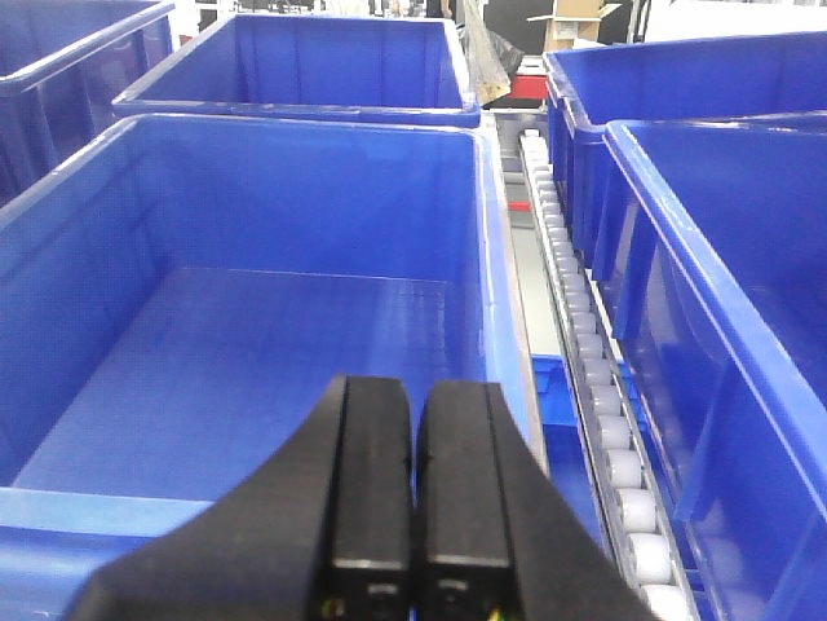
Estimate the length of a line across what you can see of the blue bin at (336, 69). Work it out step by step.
Actual size ≈ 34.0 cm
Edge pixels: (162, 64), (466, 73)
Size in pixels = √((466 - 162)² + (73 - 64)²) = 304 px
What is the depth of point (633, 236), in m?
0.516
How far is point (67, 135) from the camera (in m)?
0.711
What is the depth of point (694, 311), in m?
0.394
